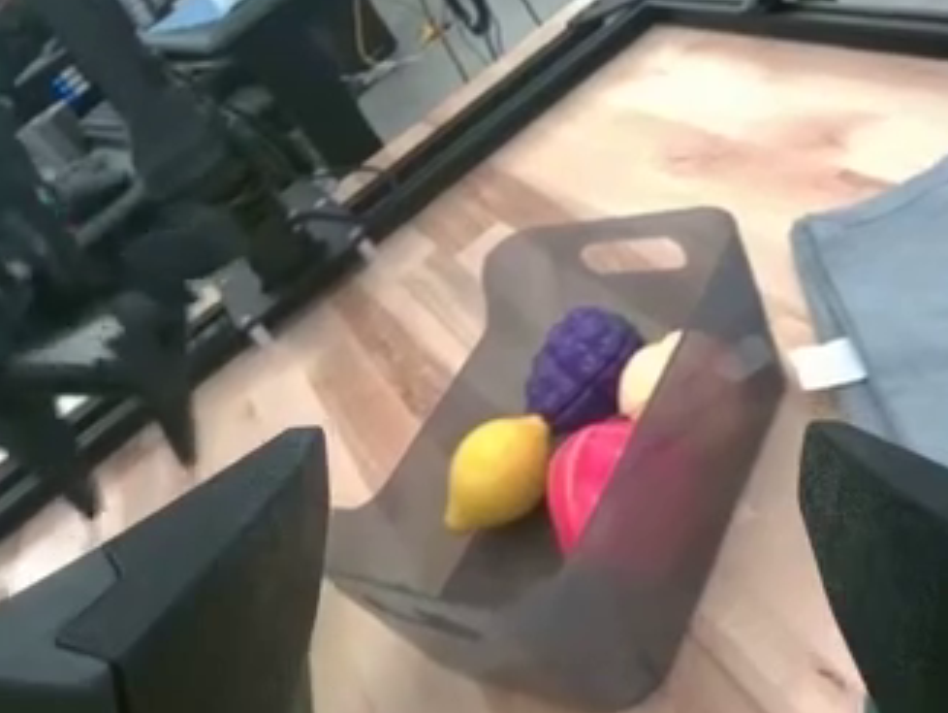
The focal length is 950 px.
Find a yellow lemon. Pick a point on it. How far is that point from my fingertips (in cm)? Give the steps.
Where the fingertips would meet: at (569, 455), depth ≈ 10.9 cm
Yellow lemon: at (495, 467), depth ≈ 41.3 cm
Forward = object depth - fingertip depth = 41.3 - 10.9 = 30.4 cm
Right of the fingertips ≈ -0.2 cm
Down from the fingertips ≈ 5.7 cm
Distance = sqrt(forward^2 + right^2 + down^2) = sqrt(30.4^2 + (-0.2)^2 + 5.7^2) = 30.9 cm
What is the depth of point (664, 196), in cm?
58.6
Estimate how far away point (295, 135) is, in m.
1.148
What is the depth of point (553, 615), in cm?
29.4
